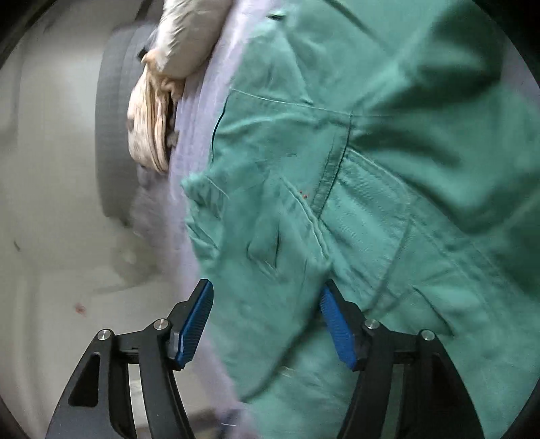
Quick one: depth of the surface at <135, 304> (feet)?
Answer: 5.9 ft
Estimate the distance from the camera to the surface at <106, 196>. [feet]
Answer: 4.4 ft
How do the surface at <205, 68> and the surface at <123, 306> compare, which is closer to the camera?
Answer: the surface at <205, 68>
dist the surface at <144, 133> to the surface at <95, 184> (feet)?
Answer: 4.1 ft
From where the camera stands, is the surface at <335, 239> or the surface at <144, 133> closer?
Answer: the surface at <335, 239>
How far is the surface at <95, 184> from me, looking through this camera (feet)?
Answer: 4.2 ft
In the actual world, the surface at <106, 196> is how far from the surface at <335, 239> (feet)?
Answer: 6.1 ft
For the log: distance between the surface at <135, 304> and the surface at <205, 68> (feet)?
Answer: 7.3 ft
